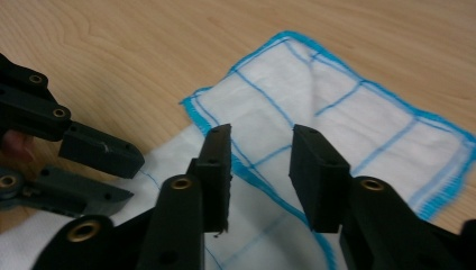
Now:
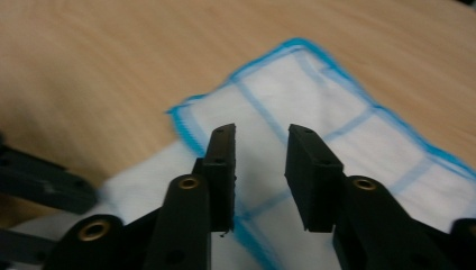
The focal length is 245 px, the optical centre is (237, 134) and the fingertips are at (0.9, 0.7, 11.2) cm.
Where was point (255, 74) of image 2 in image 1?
[251, 64]
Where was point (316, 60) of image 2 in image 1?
[304, 47]
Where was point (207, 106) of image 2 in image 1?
[213, 94]
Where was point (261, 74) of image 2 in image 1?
[256, 63]
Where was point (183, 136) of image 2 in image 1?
[195, 120]
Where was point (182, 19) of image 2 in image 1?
[187, 29]
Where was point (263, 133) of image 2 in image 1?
[262, 112]
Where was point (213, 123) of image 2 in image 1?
[219, 107]
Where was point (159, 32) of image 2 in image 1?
[169, 42]
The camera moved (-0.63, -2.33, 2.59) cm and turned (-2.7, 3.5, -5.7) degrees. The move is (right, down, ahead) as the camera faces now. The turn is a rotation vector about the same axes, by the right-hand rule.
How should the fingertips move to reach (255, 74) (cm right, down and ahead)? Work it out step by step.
In image 1: (251, 64)
Lens distortion: small
Without the rotation = (251, 64) rotated by (2.7, -3.5, 5.7) degrees = (244, 53)
Shift in y = 53 − 74 = -21 px
Pixels from centre = 53 − 134 = -81 px
Depth = (focal length × move down − pixels from centre × move ahead) ÷ shift = (245 × (-2.33) − (-81) × 2.59) ÷ (-21) = (-570.85 − (-209.79)) ÷ (-21) = -361.06 ÷ (-21) = 17.2 cm
Right of the camera = (x − centre x) × depth ÷ focal length = (255 − 237) × 17.2 ÷ 245 = 1.3 cm
Down from the camera = (y − centre y) × depth ÷ focal length = (74 − 134) × 17.2 ÷ 245 = -4.2 cm
From the fingertips = (right, down, depth) − fingertips = (1.3, -4.2, 17.2) − (0.9, 0.7, 11.2) = (0.4, -4.9, 6.0) cm
Would closing now pinch that exact spot? no
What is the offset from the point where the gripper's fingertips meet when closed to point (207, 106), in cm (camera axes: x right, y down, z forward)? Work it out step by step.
In image 1: (213, 94)
Lens distortion: small
Without the rotation = (213, 94) rotated by (2.7, -3.5, 5.7) degrees = (202, 79)
Shift in y = 79 − 106 = -27 px
Pixels from centre = 79 − 134 = -55 px
Depth = (focal length × move down − pixels from centre × move ahead) ÷ shift = (245 × (-2.33) − (-55) × 2.59) ÷ (-27) = (-570.85 − (-142.45)) ÷ (-27) = -428.4 ÷ (-27) = 15.9 cm
Right of the camera = (x − centre x) × depth ÷ focal length = (207 − 237) × 15.9 ÷ 245 = -1.9 cm
Down from the camera = (y − centre y) × depth ÷ focal length = (106 − 134) × 15.9 ÷ 245 = -1.8 cm
From the fingertips = (right, down, depth) − fingertips = (-1.9, -1.8, 15.9) − (0.9, 0.7, 11.2) = (-2.8, -2.5, 4.7) cm
Would closing now pinch that exact spot? no
